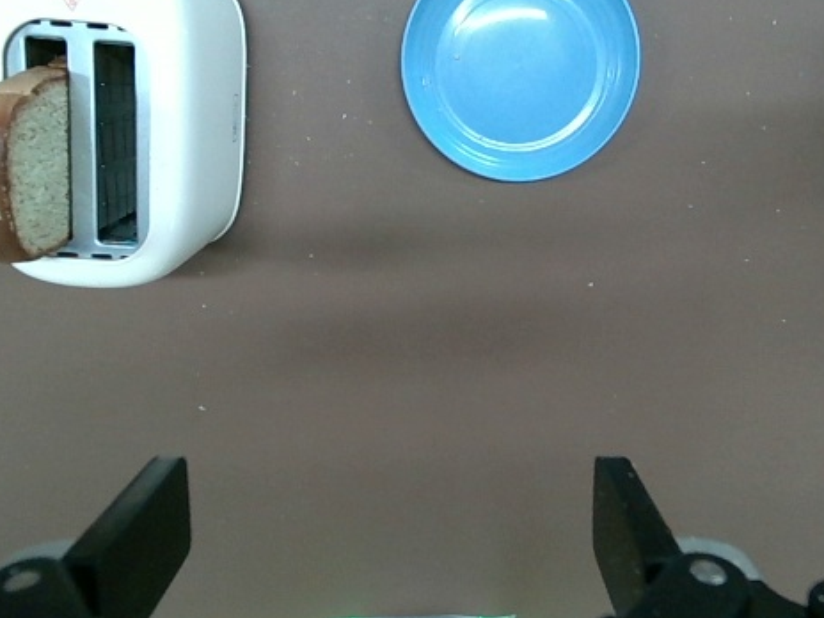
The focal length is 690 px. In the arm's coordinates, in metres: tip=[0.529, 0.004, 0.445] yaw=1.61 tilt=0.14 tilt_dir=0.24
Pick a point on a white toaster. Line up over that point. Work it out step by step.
White toaster: at (114, 118)
Spot straight below the gripper: (410, 166)
Error right in the picture ~ -0.196 m
Error up in the picture ~ 0.060 m
Picture right, in the arm's axes = (cos(yaw), sin(yaw)) = (cos(1.61), sin(1.61)) = (-0.039, 0.999)
Picture up, in the arm's axes = (-sin(yaw), cos(yaw)) = (-0.999, -0.039)
Move = error right * picture right + error up * picture up = -0.196 * (-0.039, 0.999) + 0.060 * (-0.999, -0.039) = (-0.052, -0.198) m
Goal = tip + move = (0.529, 0.004) + (-0.052, -0.198) = (0.477, -0.194) m
Length of the move = sqrt((-0.052)**2 + (-0.198)**2) = 0.205 m
Already lined up (within 0.02 m)? 0.205 >= 0.02, so no
